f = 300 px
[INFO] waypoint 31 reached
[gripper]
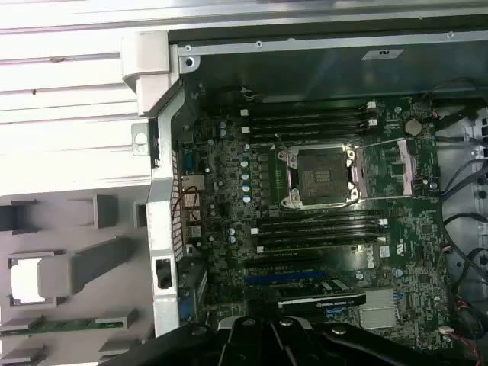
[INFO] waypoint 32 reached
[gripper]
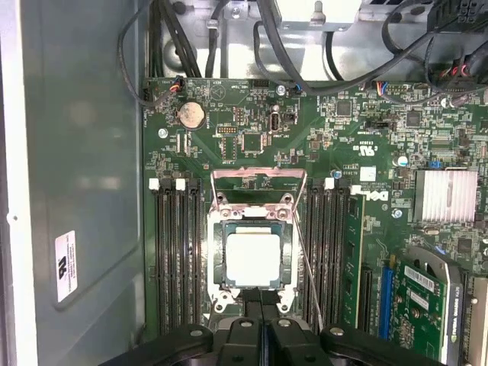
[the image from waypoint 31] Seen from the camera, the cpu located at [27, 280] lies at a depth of 13.5 inches.
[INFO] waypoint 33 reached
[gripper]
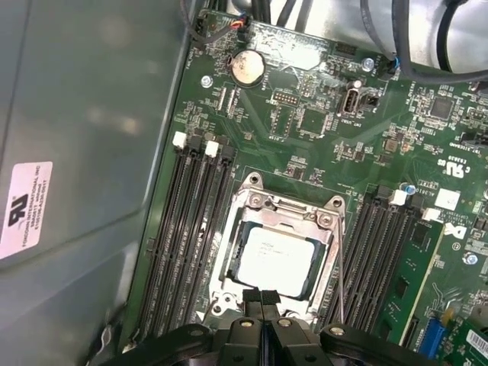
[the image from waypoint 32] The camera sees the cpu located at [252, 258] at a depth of 9.8 inches.
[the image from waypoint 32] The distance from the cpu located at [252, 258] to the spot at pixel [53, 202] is 6.2 inches.
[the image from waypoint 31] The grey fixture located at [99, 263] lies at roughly 11.1 inches from the camera.
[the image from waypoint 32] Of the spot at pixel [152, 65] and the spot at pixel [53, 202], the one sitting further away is the spot at pixel [152, 65].
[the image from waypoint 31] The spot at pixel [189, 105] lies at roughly 10.5 inches from the camera.
